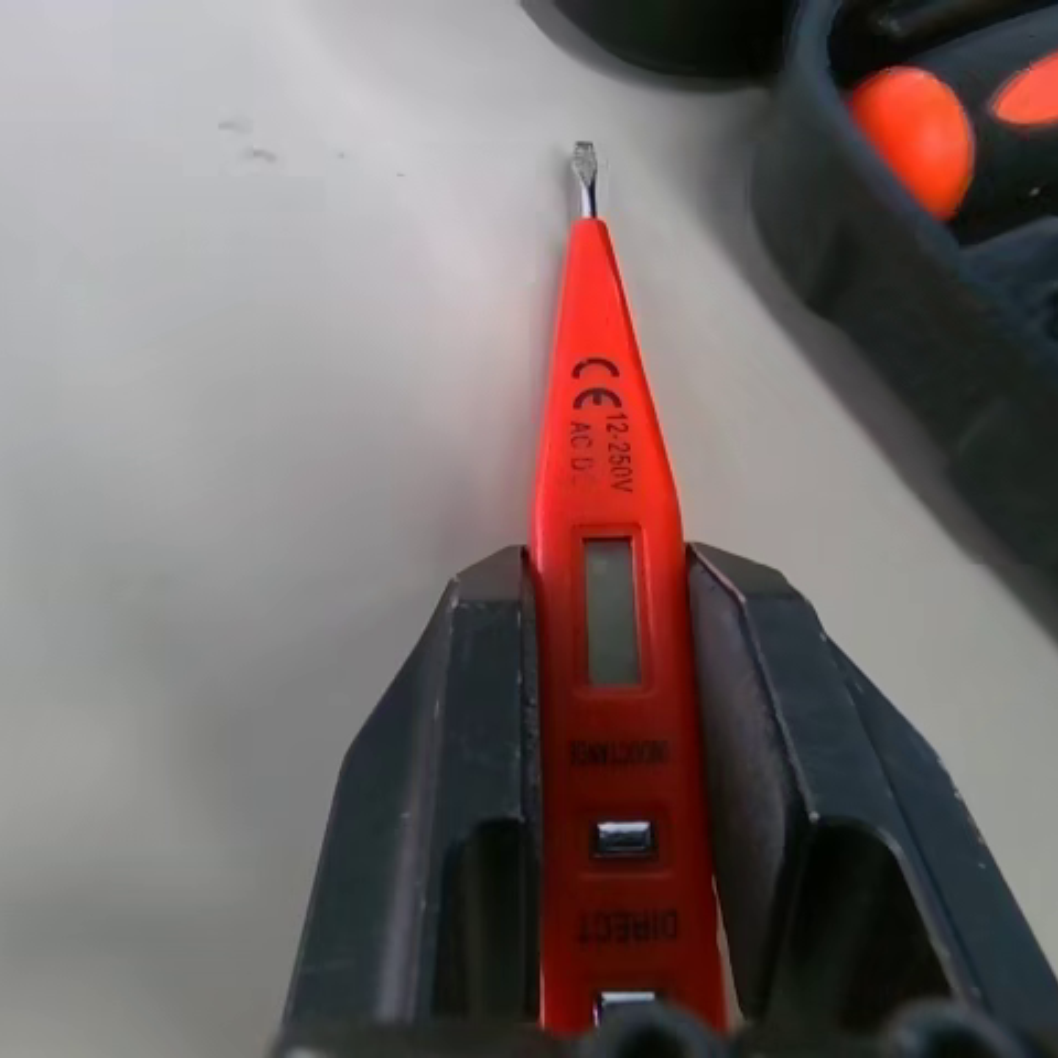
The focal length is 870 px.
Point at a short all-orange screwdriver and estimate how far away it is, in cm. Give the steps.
Pixel: (594, 419)
Endpoints: (618, 269), (635, 991)
Size in pixels = sqrt((635 - 618)^2 + (991 - 269)^2) = 722 px
True size ≈ 8.1 cm
Depth = focal length * true size / size in pixels = 870 * 8.1 / 722 = 9.8 cm
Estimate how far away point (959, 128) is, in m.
0.106
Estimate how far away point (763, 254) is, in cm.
12.5
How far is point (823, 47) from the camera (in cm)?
10.5
